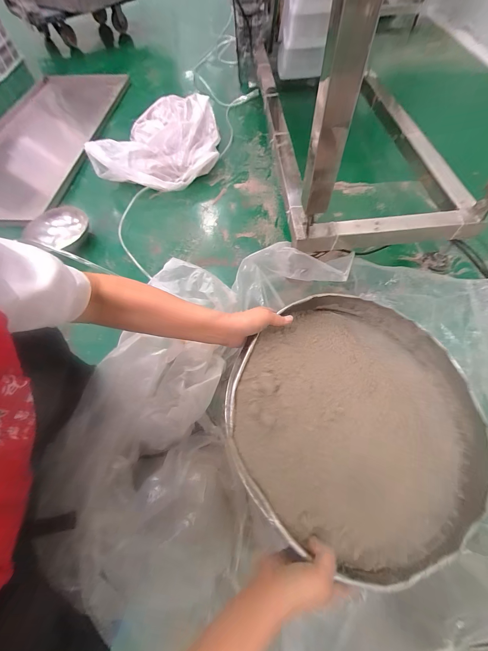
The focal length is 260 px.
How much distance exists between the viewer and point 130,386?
1.574ft

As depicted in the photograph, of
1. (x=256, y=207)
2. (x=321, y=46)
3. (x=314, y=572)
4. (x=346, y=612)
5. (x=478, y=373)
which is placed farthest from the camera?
(x=321, y=46)

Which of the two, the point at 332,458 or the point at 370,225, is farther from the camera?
the point at 370,225

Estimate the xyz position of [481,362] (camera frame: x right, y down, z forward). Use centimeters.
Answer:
(56.1, 8.7, 61.2)

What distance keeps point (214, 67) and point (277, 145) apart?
76.01 inches

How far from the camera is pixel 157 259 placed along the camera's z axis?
0.850 m

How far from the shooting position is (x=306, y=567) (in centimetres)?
29.4

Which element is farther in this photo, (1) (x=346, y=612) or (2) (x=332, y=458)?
(1) (x=346, y=612)

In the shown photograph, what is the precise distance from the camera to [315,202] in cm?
53.8

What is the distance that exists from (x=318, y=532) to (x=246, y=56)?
2210 mm

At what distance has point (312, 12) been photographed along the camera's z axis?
1019mm

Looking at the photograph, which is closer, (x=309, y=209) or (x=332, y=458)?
(x=332, y=458)

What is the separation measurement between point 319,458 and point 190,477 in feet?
0.800

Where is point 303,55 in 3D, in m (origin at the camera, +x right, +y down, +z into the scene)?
(0.299, -1.349, 1.295)

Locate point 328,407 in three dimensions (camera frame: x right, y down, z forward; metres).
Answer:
(0.129, 0.126, 0.399)

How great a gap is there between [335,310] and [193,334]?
0.973 ft

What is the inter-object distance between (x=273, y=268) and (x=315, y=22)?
1.157m

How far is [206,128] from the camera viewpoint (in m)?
1.054

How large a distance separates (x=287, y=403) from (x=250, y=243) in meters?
0.589

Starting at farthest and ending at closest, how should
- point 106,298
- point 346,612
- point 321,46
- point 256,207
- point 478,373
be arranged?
point 321,46
point 256,207
point 478,373
point 346,612
point 106,298

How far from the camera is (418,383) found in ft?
1.572

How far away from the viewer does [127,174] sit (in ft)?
2.960

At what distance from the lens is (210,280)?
59.8cm
